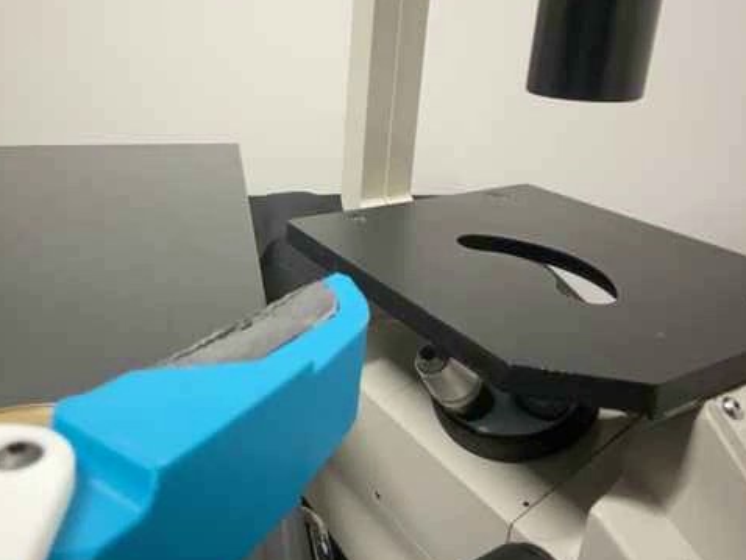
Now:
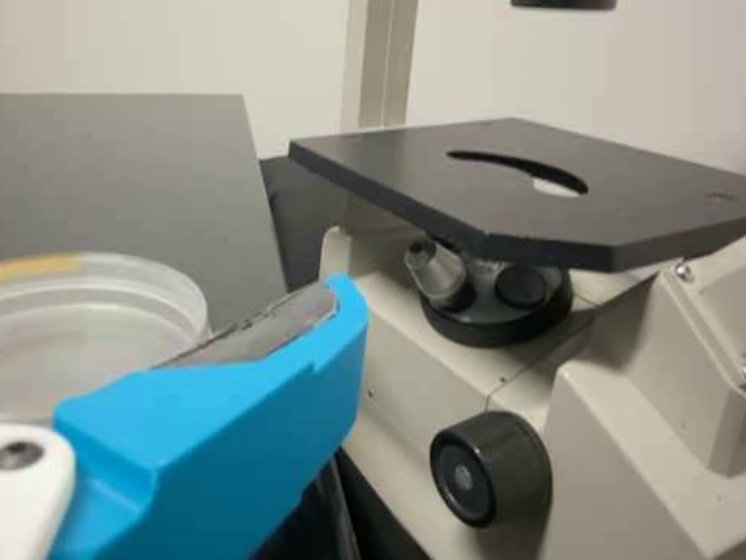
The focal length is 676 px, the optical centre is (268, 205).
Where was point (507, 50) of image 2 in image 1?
[510, 83]
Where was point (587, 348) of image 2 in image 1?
[622, 478]
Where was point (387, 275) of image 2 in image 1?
[393, 363]
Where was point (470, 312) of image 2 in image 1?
[487, 421]
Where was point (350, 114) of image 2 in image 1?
[352, 185]
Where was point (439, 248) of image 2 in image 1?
[454, 362]
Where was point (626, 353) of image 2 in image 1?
[668, 490]
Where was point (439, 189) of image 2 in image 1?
[453, 295]
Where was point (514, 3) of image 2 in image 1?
[530, 89]
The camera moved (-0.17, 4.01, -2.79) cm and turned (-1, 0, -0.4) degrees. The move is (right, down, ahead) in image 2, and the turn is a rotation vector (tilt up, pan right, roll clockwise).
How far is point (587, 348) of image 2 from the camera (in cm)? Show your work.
Same point in image 1: (622, 478)
Lens distortion: small
Without the rotation = (622, 478) rotated by (1, 0, 0.4) degrees = (618, 467)
Shift in y = 467 - 348 = 119 px
Pixels from centre = 467 - 205 = 262 px
Depth = (focal length · move down - pixels from centre · move ahead) / shift = (676 · 4.01 - 262 · (-2.79)) / 119 = (2710.76 - (-730.98)) / 119 = 3441.74 / 119 = 28.9 cm
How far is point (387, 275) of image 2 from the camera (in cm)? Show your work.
Same point in image 1: (393, 363)
Lens distortion: small
Without the rotation = (393, 363) rotated by (1, 0, 0.4) degrees = (391, 351)
Shift in y = 351 - 275 = 76 px
Pixels from centre = 351 - 205 = 146 px
Depth = (focal length · move down - pixels from centre · move ahead) / shift = (676 · 4.01 - 146 · (-2.79)) / 76 = (2710.76 - (-407.34)) / 76 = 3118.1 / 76 = 41.0 cm
